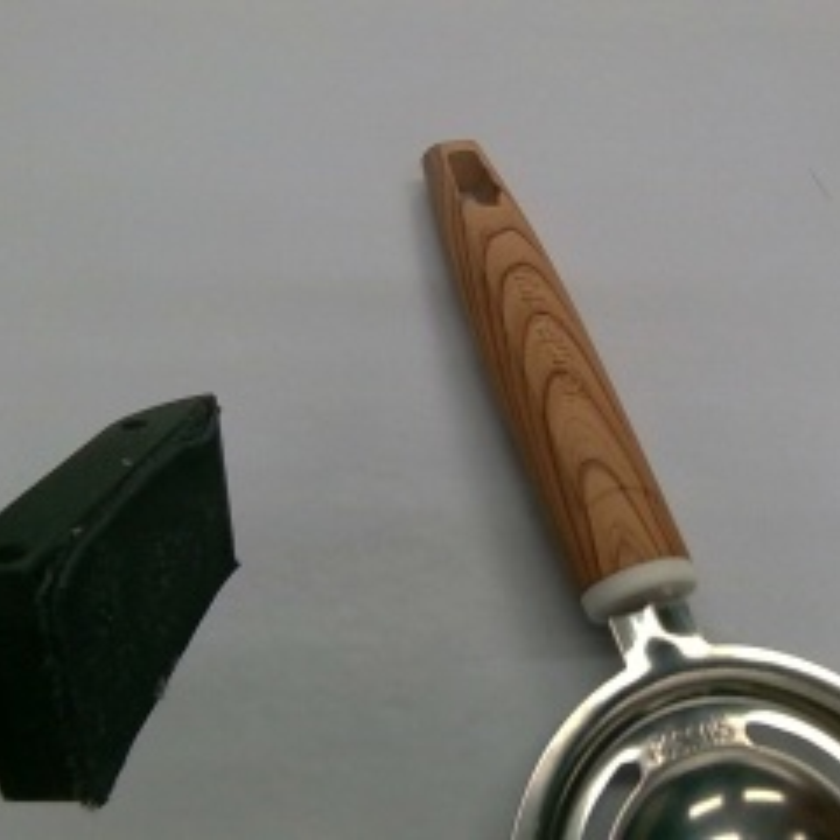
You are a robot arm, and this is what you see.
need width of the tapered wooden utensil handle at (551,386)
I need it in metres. 0.020 metres
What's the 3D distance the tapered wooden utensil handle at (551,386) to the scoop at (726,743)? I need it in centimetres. Roughly 6.6 centimetres.
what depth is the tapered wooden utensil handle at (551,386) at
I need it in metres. Looks like 0.142 metres.
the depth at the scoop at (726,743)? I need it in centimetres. Its depth is about 11.6 centimetres.
